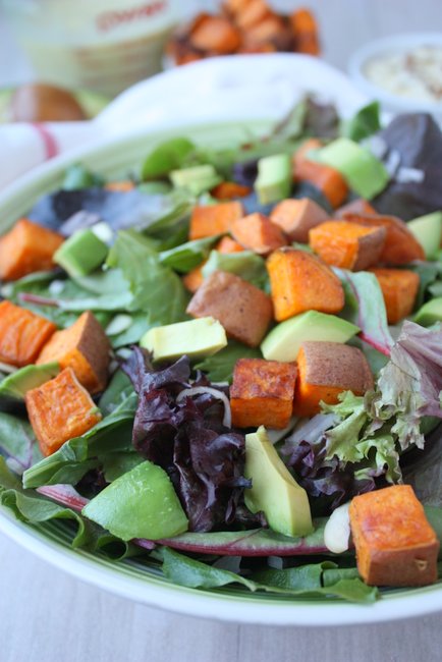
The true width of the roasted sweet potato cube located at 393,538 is 0.8 in.
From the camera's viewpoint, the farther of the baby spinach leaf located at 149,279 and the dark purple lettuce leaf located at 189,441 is the baby spinach leaf.
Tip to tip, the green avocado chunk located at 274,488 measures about 1.2 in.
